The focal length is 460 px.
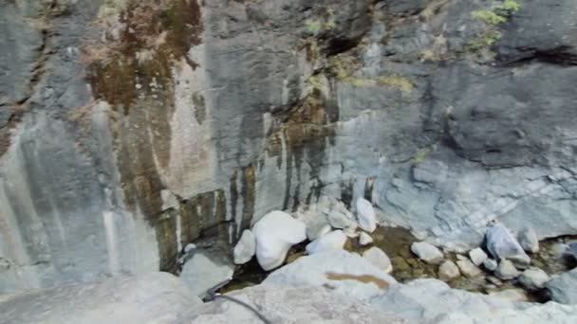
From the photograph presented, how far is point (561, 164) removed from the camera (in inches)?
171

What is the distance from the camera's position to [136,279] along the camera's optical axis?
2.62 metres

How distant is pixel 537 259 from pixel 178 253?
3.35m

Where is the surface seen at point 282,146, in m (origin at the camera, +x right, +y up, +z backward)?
(-0.06, 0.15, -4.36)

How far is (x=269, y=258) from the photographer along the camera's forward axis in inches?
171

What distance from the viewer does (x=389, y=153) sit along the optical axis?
4812 mm

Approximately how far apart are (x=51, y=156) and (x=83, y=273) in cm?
101

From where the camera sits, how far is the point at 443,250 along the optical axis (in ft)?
15.2

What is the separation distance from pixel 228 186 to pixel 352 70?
63.2 inches

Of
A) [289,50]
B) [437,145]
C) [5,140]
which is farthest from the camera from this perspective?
[437,145]

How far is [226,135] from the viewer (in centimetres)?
390

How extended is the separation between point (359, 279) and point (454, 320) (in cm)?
112

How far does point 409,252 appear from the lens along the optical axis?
4641 mm

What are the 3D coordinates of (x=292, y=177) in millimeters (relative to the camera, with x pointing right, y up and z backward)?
(43, -156, -4641)

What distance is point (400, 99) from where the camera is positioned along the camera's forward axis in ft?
14.9

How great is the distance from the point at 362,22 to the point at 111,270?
3.01 meters

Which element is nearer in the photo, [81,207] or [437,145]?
[81,207]

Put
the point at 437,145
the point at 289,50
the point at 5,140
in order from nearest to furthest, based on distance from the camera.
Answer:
the point at 5,140 < the point at 289,50 < the point at 437,145

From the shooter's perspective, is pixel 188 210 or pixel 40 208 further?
pixel 188 210

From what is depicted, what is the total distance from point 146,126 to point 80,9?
90 cm

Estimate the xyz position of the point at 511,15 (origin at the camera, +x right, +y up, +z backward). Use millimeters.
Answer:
(1953, 1287, -4078)

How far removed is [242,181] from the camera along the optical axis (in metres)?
4.23

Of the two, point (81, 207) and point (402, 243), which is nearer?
point (81, 207)
